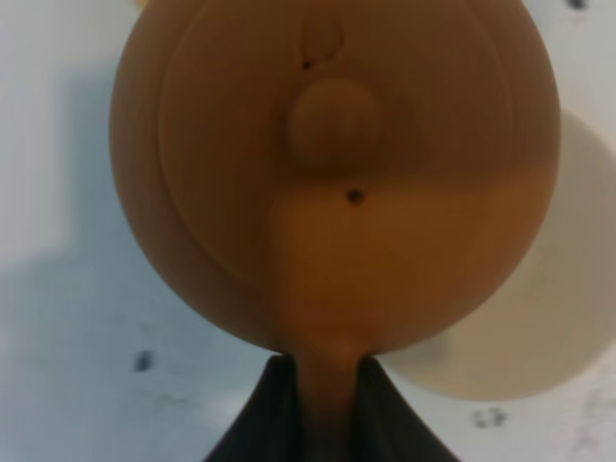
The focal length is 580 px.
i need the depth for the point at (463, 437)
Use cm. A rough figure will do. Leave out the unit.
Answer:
22
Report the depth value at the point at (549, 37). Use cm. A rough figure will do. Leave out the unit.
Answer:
20
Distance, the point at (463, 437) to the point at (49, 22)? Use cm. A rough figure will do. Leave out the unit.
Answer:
23
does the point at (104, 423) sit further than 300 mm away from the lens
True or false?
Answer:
False.
